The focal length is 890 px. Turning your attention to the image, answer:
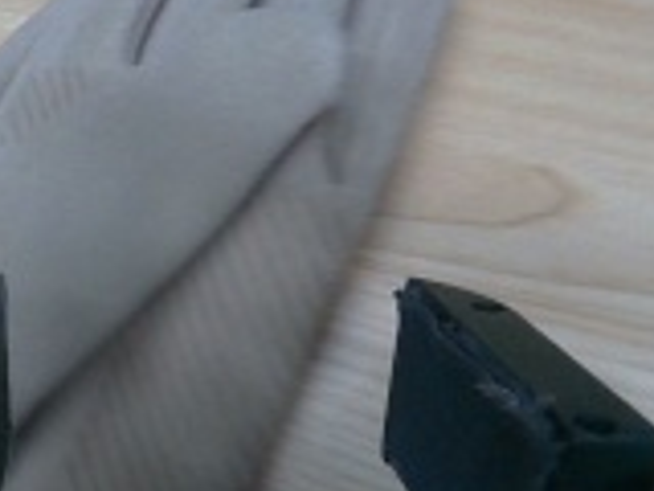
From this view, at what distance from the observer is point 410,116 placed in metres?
0.169

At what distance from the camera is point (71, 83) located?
157 millimetres

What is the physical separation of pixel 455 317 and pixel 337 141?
0.060 m

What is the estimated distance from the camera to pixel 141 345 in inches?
4.86

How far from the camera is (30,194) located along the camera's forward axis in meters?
0.141

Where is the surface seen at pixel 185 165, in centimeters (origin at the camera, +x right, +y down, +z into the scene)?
(-2.1, -1.2, 13.1)

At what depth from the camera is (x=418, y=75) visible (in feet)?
0.561

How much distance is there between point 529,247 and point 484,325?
0.069m

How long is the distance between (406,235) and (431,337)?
0.216ft

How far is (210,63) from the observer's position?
14.4 centimetres

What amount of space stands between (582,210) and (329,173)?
48 mm

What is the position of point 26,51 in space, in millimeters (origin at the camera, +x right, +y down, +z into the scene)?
(-59, -39, 170)

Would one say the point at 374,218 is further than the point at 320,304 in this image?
Yes

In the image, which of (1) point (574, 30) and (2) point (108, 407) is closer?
(2) point (108, 407)

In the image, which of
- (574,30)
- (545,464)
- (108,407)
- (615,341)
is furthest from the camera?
(574,30)

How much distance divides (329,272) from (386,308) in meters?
0.022

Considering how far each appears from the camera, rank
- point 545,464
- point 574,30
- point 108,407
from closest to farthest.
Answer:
point 545,464 → point 108,407 → point 574,30

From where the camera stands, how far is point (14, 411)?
0.123 meters

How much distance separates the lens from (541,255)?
15.7 cm

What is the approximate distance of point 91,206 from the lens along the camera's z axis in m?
0.132

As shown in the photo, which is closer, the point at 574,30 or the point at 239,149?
the point at 239,149

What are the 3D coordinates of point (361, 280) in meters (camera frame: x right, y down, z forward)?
(0.005, 0.006, 0.154)
